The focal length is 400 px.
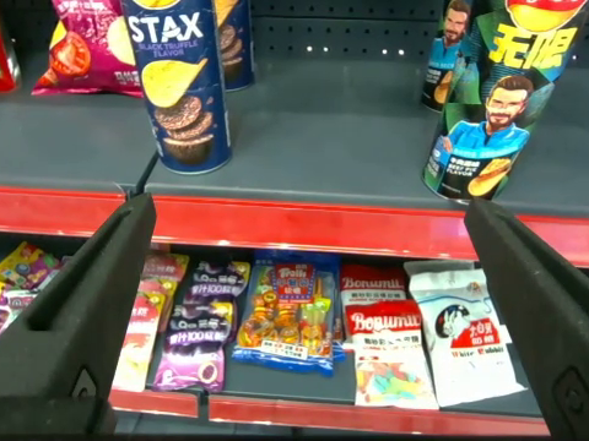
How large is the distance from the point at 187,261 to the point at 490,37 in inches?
25.18

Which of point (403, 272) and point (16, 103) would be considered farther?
point (403, 272)

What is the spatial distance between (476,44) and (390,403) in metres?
0.521

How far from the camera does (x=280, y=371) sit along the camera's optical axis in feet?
2.076

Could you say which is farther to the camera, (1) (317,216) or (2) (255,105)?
(2) (255,105)

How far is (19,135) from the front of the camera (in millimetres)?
393

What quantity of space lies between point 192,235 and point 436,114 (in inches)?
11.21

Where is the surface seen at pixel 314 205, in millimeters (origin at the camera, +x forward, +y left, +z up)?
(325, -15, 12)

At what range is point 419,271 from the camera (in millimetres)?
725

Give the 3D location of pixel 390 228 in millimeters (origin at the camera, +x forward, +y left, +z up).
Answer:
(324, -76, -7)

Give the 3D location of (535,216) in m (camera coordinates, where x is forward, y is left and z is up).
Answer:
(0.327, -0.191, 0.003)

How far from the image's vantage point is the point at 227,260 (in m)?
0.771

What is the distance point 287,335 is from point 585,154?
0.461 m

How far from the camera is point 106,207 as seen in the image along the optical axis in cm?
33.6

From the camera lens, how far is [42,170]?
348 mm

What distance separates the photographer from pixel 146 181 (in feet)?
1.123

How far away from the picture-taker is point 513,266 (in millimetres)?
104

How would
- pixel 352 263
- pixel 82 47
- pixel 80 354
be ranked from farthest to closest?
pixel 352 263 > pixel 82 47 > pixel 80 354

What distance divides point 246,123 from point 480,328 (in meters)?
0.511

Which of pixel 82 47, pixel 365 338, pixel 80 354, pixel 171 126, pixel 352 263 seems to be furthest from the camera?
pixel 352 263

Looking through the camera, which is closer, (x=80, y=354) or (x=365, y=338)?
(x=80, y=354)

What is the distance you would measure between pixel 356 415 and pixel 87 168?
51.4 cm

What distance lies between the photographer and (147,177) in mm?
357
